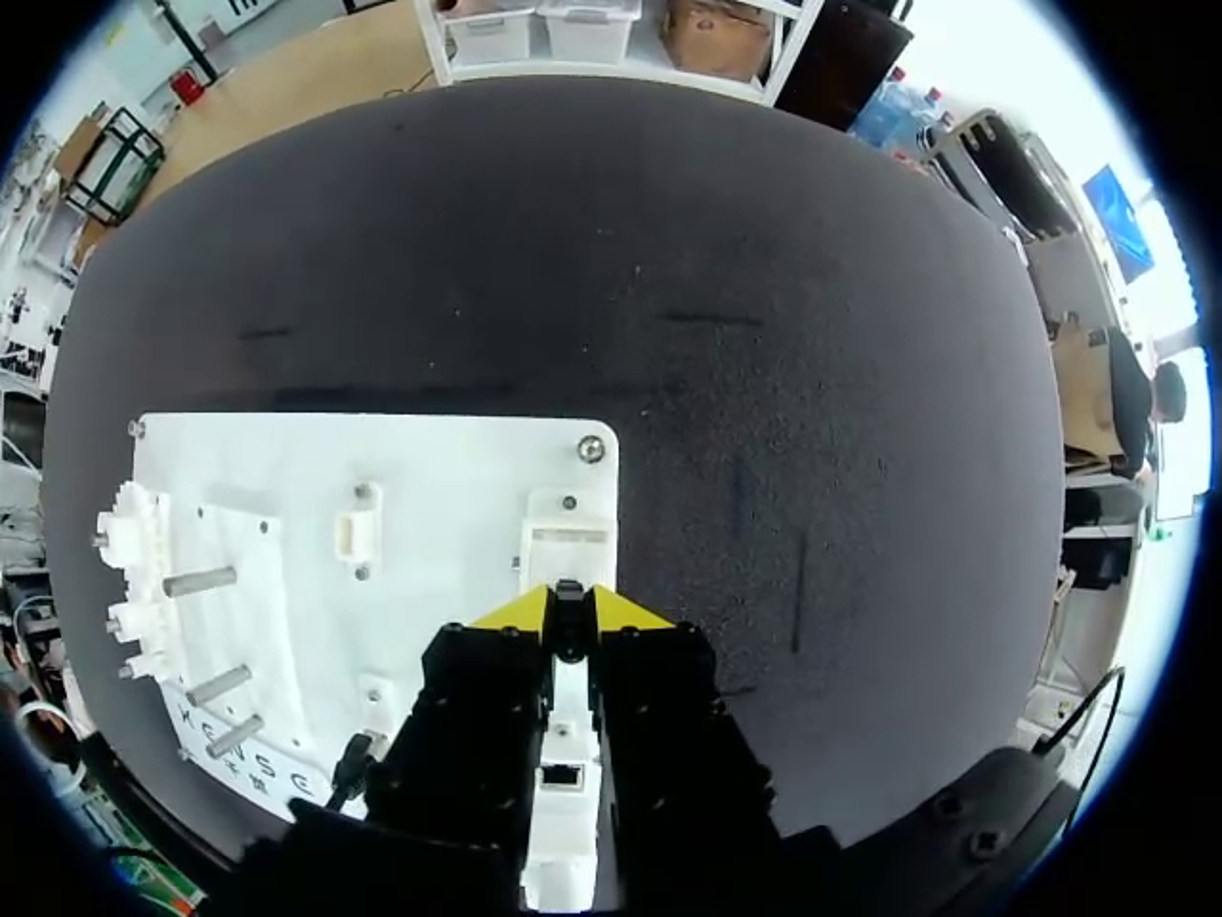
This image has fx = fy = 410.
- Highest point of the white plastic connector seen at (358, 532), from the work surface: 22 millimeters
